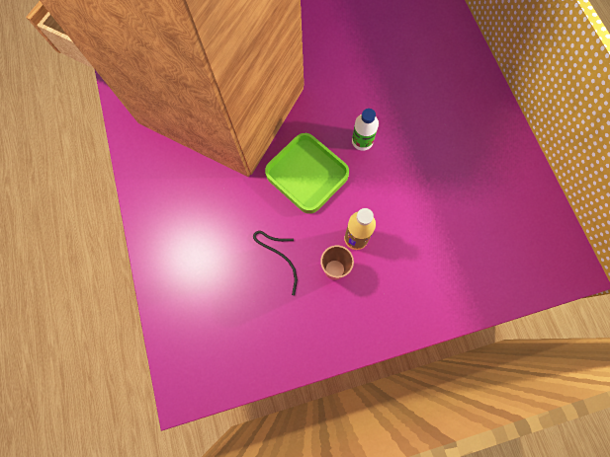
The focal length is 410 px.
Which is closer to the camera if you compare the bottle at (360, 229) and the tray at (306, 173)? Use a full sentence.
Comparing how far the bottle at (360, 229) and the tray at (306, 173) are from the camera, the nearer is the bottle.
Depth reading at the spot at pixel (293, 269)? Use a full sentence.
The depth of the spot at pixel (293, 269) is 903 mm.
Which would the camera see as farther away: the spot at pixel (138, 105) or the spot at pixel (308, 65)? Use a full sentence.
Between the spot at pixel (138, 105) and the spot at pixel (308, 65), the greater distance from the camera belongs to the spot at pixel (308, 65).
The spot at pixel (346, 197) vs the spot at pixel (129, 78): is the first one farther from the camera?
yes
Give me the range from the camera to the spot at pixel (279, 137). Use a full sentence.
From where the picture was taken, the spot at pixel (279, 137) is about 999 mm away.
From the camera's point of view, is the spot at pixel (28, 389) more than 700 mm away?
yes
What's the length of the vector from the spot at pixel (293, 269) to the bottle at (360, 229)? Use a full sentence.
The vector from the spot at pixel (293, 269) to the bottle at (360, 229) has a length of 198 mm.
